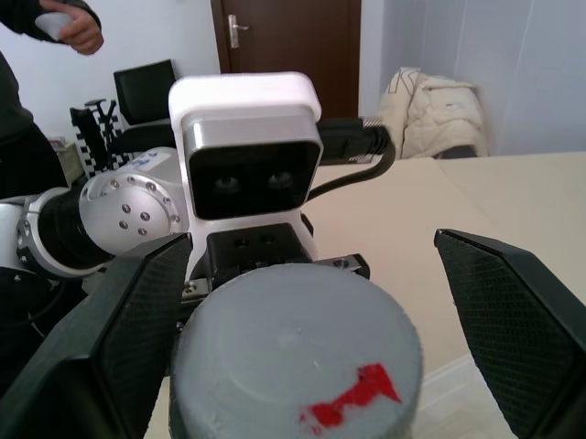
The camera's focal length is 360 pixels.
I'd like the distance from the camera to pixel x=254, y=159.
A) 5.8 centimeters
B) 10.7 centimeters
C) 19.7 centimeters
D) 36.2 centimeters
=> B) 10.7 centimeters
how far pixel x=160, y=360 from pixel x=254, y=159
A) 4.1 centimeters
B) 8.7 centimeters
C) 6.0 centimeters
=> C) 6.0 centimeters
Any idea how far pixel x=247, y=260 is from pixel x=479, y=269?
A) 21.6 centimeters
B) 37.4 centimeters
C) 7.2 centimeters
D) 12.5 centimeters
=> C) 7.2 centimeters
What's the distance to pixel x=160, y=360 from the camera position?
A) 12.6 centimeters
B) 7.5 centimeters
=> B) 7.5 centimeters
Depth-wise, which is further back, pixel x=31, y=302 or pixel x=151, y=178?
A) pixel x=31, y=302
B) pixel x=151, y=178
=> A) pixel x=31, y=302
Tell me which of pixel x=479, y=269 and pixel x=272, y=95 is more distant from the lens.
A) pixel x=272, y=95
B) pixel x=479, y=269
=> A) pixel x=272, y=95
